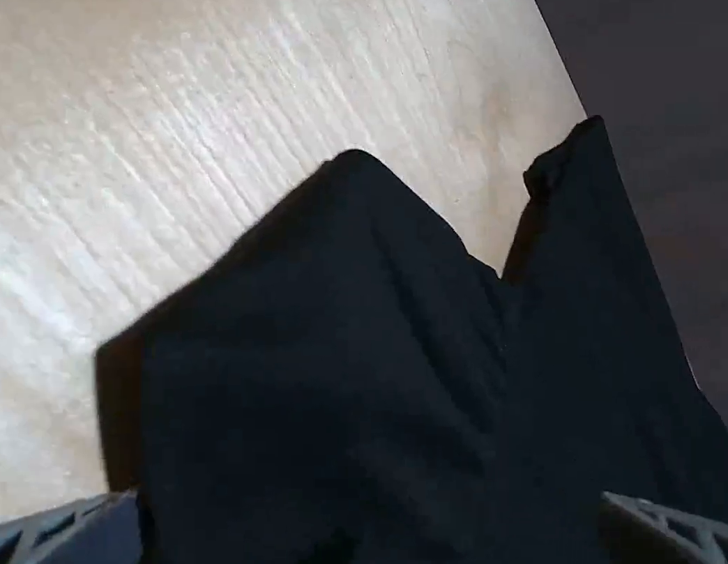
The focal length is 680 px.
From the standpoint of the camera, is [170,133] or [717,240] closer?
[170,133]

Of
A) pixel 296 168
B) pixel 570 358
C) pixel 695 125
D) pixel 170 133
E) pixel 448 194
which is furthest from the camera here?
pixel 695 125

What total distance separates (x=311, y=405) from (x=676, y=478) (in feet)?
0.981

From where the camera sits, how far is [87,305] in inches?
4.88

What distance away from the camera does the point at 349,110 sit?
22.0 centimetres

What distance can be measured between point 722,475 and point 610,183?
0.228m

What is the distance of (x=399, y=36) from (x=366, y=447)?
172 millimetres

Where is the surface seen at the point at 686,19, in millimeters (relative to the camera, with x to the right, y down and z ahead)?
(442, -365, 903)

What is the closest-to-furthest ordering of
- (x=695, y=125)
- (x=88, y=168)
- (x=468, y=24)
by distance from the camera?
(x=88, y=168)
(x=468, y=24)
(x=695, y=125)

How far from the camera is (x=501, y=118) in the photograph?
1.090ft

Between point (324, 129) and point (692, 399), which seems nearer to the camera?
point (324, 129)

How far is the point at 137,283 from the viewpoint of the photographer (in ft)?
0.441

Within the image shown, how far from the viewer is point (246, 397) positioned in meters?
0.136

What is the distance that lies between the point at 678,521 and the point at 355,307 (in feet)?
0.316

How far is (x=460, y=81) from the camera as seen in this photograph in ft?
1.000

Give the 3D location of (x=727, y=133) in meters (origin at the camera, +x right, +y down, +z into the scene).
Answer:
(0.524, -0.219, 0.949)

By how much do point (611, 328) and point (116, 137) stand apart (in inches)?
10.80

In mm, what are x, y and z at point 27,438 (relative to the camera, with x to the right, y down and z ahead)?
(-55, 25, 107)

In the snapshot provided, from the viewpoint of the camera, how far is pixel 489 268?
0.813 feet

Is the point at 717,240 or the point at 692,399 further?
the point at 717,240

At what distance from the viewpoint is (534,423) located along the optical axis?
0.246 meters

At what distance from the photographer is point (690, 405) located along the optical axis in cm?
44.7

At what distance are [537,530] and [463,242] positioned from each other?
0.340ft
